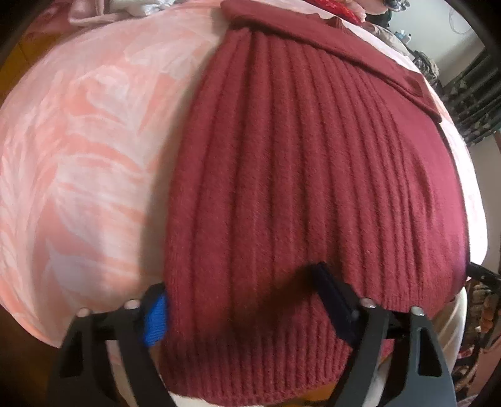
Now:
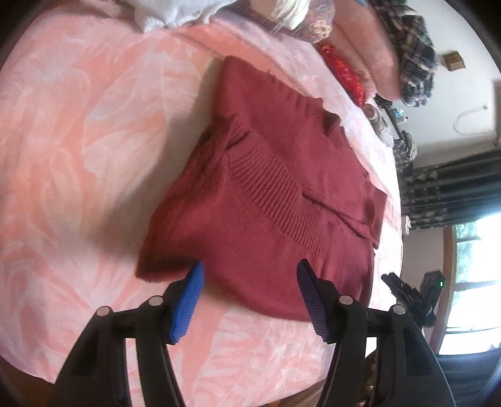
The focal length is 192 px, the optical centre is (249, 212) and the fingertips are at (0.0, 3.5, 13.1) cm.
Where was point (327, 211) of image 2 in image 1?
[371, 74]
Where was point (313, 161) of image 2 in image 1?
[334, 36]
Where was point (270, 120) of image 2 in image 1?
[279, 18]
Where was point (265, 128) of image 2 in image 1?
[277, 21]
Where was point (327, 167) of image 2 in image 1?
[350, 42]
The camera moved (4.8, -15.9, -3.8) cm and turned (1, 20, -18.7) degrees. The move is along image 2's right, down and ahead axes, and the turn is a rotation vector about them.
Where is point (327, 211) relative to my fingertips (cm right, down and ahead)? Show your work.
Same point in image 1: (371, 74)
Lens distortion: too large to triangulate
Estimated depth: about 31.2 cm
Right of the camera: about 13.5 cm
Down from the camera: about -0.3 cm
From the fingertips = (right, down, depth) - fingertips = (13.5, -0.3, 31.2) - (0.0, 3.5, 13.1) = (13.5, -3.8, 18.1) cm
Would closing now pinch that exact spot? no
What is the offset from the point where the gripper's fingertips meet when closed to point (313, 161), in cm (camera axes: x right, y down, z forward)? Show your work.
Same point in image 1: (334, 36)
Lens distortion: too large to triangulate
Estimated depth: about 29.7 cm
Right of the camera: about 10.5 cm
Down from the camera: about -8.4 cm
From the fingertips = (right, down, depth) - fingertips = (10.5, -8.4, 29.7) - (0.0, 3.5, 13.1) = (10.5, -11.9, 16.6) cm
Would closing now pinch that exact spot? no
